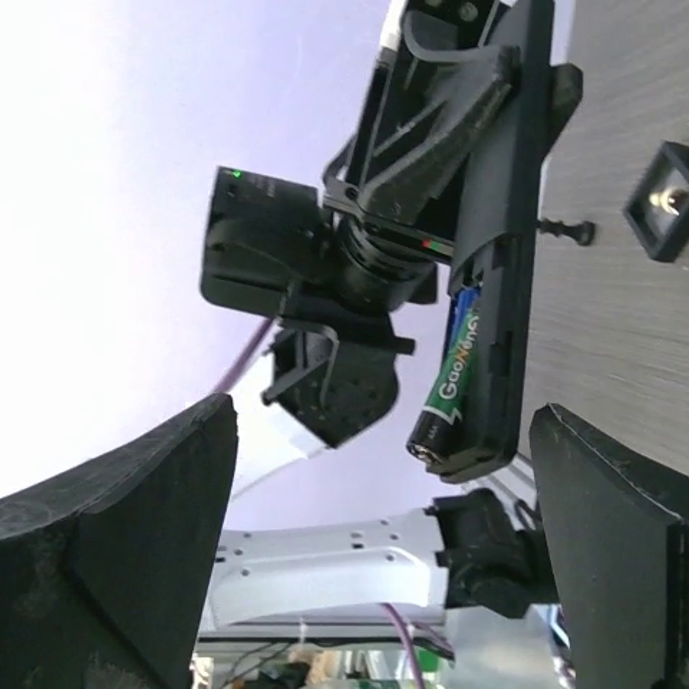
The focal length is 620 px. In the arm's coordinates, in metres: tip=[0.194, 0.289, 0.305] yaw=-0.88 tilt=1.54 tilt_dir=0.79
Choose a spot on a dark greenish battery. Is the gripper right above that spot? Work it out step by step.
Dark greenish battery: pixel (431, 438)
Going straight down, the gripper lands at: (440, 423)
Offset right in the picture ≈ 0.000 m
Offset up in the picture ≈ -0.004 m
Picture right, in the arm's axes = (cos(yaw), sin(yaw)) = (cos(-0.88), sin(-0.88)) = (0.637, -0.771)
Picture up, in the arm's axes = (-sin(yaw), cos(yaw)) = (0.771, 0.637)
Move = offset right × picture right + offset up × picture up = 0.000 × (0.637, -0.771) + (-0.004) × (0.771, 0.637) = (-0.003, -0.003) m
Target = tip + move = (0.194, 0.289) + (-0.003, -0.003) = (0.191, 0.286) m
Length of the move = √((-0.003)² + (-0.003)²) = 0.004 m
Lined up (within 0.02 m)? 0.004 < 0.02, so yes
